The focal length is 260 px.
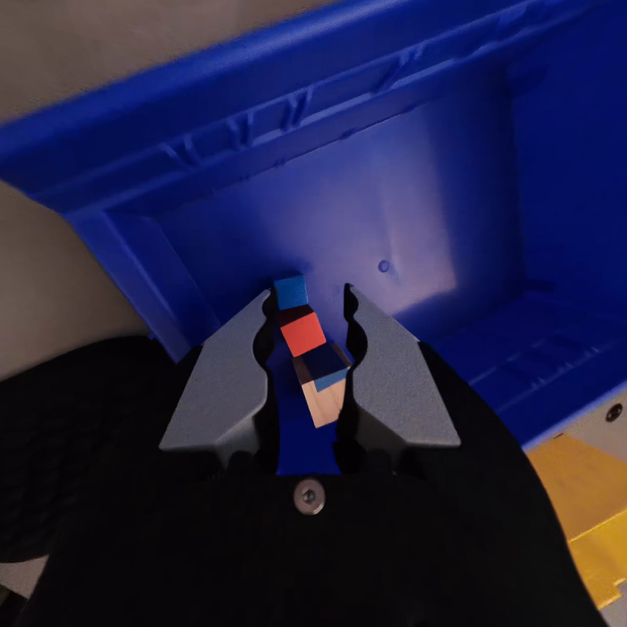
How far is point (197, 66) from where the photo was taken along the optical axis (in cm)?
6.5

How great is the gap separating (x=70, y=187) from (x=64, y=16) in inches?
4.41

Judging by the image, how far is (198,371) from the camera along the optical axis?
3.28 inches

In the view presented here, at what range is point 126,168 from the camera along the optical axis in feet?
0.301

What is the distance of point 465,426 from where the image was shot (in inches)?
2.63

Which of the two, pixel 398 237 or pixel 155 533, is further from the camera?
pixel 398 237

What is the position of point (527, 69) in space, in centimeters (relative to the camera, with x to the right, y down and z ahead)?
(14.4, -16.4, 17.7)

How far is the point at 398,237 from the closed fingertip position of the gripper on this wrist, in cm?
9.5

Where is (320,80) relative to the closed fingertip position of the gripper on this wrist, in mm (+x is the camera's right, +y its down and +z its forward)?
(4, -68, -61)

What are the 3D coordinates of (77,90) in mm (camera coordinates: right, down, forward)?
(-120, -114, 134)

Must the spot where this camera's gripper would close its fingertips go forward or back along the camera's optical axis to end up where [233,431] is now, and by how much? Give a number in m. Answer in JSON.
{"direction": "back", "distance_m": 0.087}

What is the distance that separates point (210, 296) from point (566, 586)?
0.184 metres

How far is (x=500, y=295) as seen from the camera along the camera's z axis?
0.247 m

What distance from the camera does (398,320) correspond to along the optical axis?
22.5cm

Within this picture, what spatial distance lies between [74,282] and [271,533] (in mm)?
188

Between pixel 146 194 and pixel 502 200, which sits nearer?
pixel 146 194

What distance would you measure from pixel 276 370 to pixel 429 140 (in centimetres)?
20.3

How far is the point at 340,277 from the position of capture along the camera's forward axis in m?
0.200

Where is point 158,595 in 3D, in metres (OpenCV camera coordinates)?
(-0.023, 0.042, 0.039)

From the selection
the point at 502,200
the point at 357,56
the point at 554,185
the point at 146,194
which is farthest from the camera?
the point at 502,200

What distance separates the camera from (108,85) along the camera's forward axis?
0.204 feet

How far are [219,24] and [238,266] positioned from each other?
0.128m

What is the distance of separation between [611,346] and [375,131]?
0.220m

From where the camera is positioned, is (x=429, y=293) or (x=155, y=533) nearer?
(x=155, y=533)

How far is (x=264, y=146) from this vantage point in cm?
12.3

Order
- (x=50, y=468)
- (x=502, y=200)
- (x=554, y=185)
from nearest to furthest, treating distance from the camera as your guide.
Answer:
1. (x=50, y=468)
2. (x=554, y=185)
3. (x=502, y=200)

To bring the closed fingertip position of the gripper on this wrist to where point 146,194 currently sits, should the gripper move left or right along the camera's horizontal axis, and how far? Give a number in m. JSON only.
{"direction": "left", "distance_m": 0.072}
